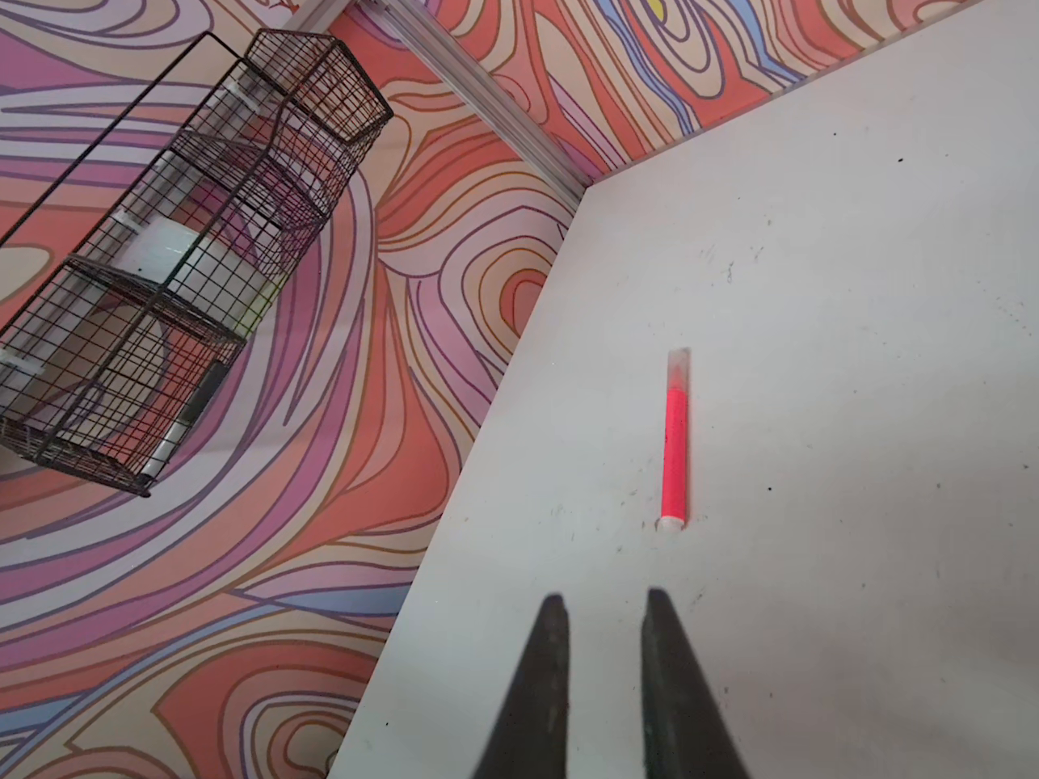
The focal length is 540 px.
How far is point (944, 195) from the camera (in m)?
0.349
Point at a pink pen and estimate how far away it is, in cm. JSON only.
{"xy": [674, 471], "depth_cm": 37.4}
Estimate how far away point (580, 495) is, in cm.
44.5
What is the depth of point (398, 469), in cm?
62.7
